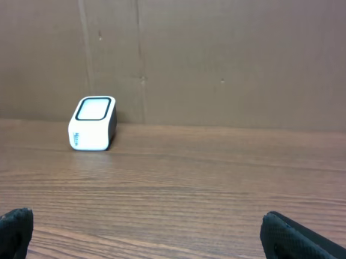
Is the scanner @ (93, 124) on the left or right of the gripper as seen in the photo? My answer: left.
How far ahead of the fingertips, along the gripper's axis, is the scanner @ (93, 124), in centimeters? Approx. 40.8 centimeters.
